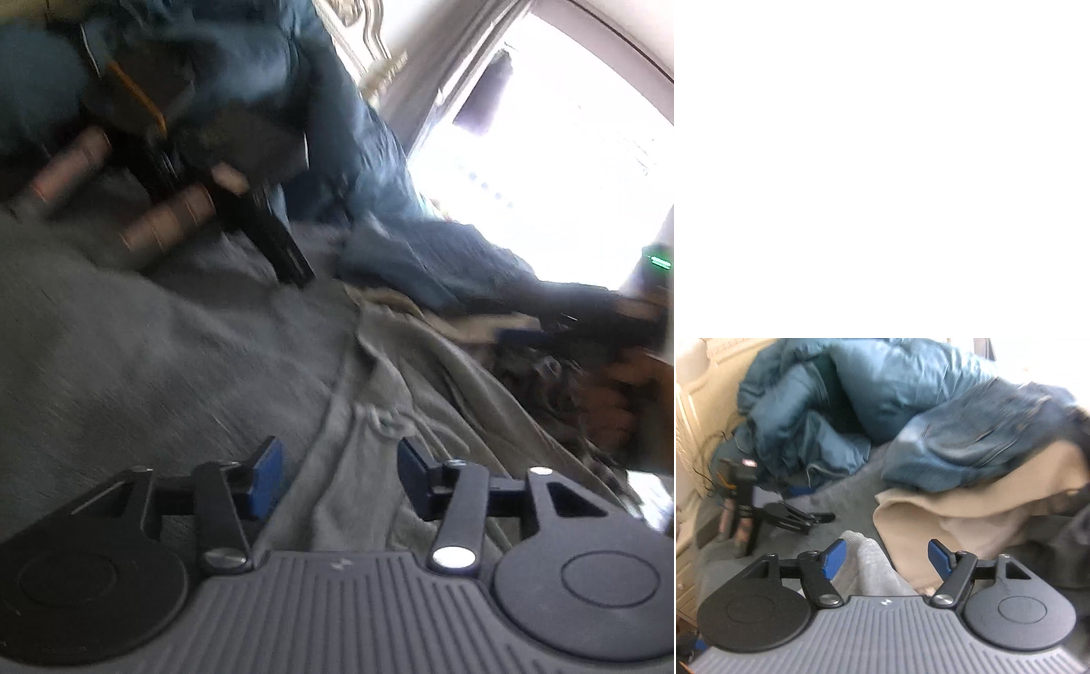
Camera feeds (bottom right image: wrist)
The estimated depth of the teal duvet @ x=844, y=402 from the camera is 17 in.
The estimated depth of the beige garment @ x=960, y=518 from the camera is 9 in.
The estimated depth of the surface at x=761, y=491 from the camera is 10 in.
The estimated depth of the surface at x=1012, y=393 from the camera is 10 in.
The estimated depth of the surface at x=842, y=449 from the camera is 16 in.
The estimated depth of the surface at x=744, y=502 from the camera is 9 in.
